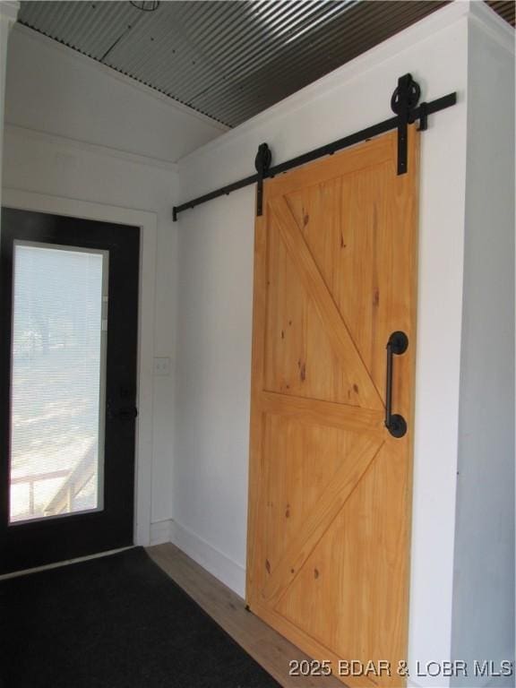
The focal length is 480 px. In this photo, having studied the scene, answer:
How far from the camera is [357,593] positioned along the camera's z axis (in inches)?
74.8

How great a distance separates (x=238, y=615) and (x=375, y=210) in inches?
80.2

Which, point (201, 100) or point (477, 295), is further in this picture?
point (201, 100)

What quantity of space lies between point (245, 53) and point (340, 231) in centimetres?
136

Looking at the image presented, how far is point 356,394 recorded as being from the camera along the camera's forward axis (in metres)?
1.93

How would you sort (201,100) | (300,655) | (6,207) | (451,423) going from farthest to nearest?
(201,100) → (6,207) → (300,655) → (451,423)

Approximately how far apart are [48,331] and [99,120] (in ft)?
4.42

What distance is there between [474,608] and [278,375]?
3.95 feet

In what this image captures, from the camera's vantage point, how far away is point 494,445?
1757 millimetres

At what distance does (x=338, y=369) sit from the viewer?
2012 mm

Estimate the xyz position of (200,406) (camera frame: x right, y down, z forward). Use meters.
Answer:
(-0.36, 0.39, 2.98)

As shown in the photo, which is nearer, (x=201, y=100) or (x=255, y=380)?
(x=255, y=380)

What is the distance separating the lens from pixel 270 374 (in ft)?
7.75

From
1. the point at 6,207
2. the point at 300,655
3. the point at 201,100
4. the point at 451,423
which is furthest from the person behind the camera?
the point at 201,100

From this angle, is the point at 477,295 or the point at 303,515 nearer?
the point at 477,295

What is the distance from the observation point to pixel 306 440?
216 cm

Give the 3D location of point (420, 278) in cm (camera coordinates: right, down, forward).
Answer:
(58, -24, 172)

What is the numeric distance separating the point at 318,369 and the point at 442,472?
0.67m

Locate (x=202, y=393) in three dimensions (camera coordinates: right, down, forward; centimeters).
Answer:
(-34, 31, 296)

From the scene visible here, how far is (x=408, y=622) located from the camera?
1.73m

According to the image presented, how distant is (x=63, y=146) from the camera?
2.83 metres

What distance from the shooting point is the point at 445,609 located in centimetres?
162

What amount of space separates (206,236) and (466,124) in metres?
1.71
